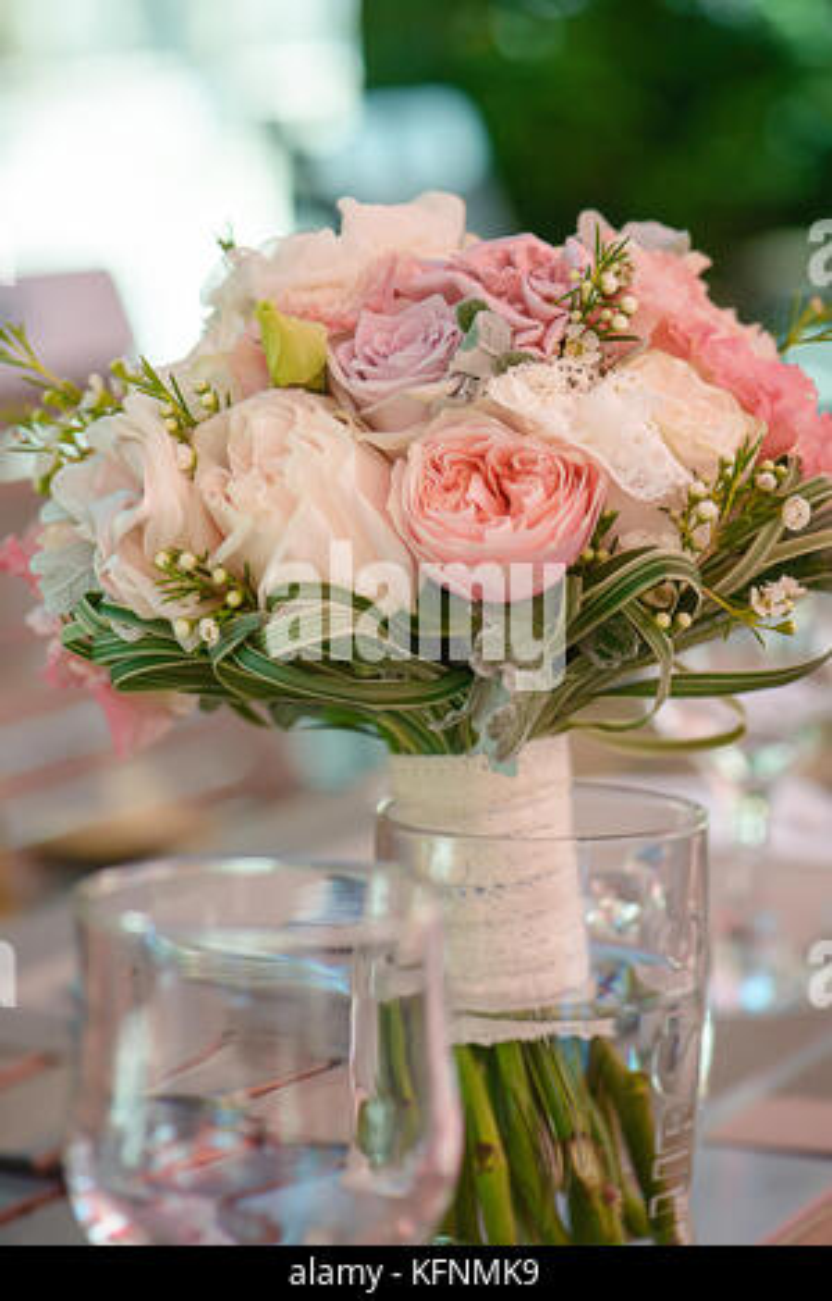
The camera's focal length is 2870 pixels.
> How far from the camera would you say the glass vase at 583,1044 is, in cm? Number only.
83.6
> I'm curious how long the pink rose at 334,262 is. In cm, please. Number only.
8.5
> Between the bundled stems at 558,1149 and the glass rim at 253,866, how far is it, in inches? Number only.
6.1
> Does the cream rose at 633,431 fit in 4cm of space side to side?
No
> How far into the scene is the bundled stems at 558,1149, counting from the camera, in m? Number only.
0.832
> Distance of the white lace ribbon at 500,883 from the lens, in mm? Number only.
850
